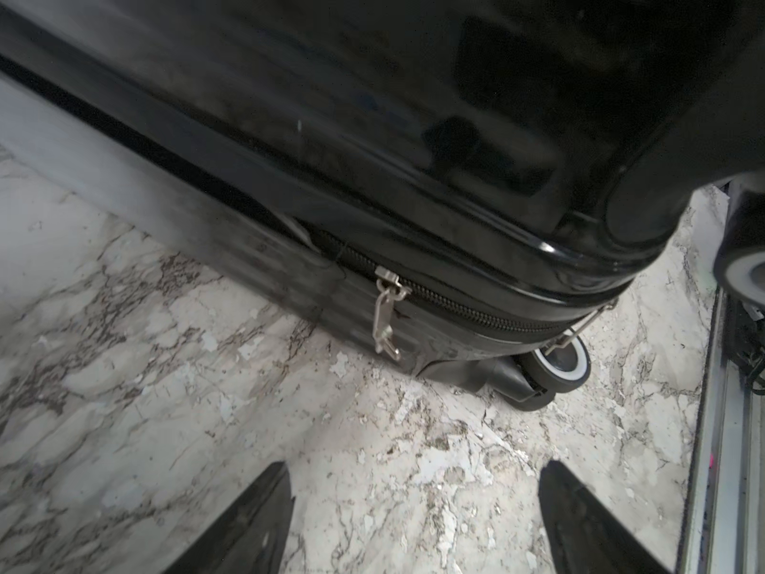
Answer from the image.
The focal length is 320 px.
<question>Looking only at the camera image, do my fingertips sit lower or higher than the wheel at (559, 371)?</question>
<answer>lower</answer>
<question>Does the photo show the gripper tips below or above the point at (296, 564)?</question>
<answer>above</answer>
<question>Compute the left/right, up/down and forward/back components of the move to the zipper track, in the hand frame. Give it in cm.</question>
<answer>left by 2.2, up by 4.4 and forward by 5.1</answer>
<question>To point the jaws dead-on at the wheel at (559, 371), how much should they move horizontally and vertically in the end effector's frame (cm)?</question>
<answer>right by 9.7 and down by 4.8</answer>
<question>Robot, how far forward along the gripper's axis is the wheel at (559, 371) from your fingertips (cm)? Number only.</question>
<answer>10.0</answer>
